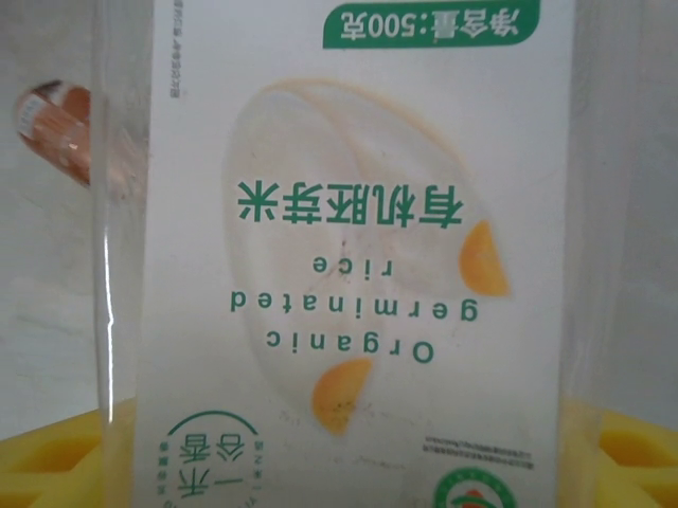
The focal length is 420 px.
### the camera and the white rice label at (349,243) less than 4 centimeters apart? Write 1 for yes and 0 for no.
0

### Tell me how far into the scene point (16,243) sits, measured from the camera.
32.2 centimeters

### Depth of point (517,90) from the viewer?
5.7 centimeters

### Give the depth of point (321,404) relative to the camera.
6.2 centimeters

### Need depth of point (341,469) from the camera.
6.2 centimeters

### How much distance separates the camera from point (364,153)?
6.2 centimeters

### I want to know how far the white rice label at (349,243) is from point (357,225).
0.3 centimeters

